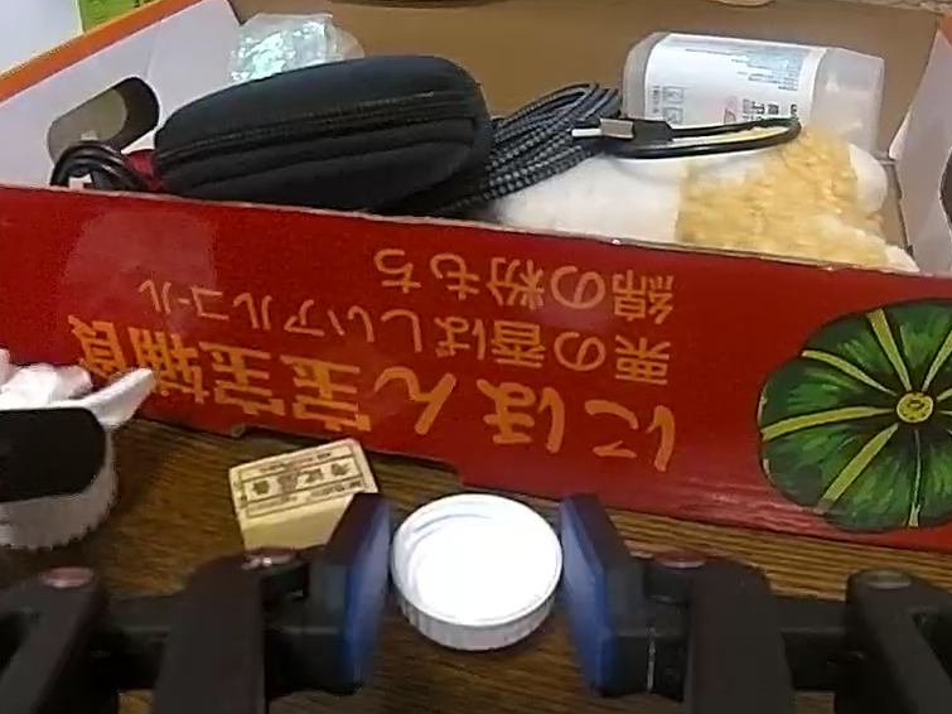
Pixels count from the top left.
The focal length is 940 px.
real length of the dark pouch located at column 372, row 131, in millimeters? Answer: 73 mm
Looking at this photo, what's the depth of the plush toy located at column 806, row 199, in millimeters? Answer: 221 mm
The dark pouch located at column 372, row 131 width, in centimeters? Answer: 3.0 cm
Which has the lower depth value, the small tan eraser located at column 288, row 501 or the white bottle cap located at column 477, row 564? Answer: the white bottle cap
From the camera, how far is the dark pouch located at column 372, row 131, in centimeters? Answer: 18.6 cm
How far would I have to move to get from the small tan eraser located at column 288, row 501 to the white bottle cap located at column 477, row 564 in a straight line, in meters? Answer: 0.084 m
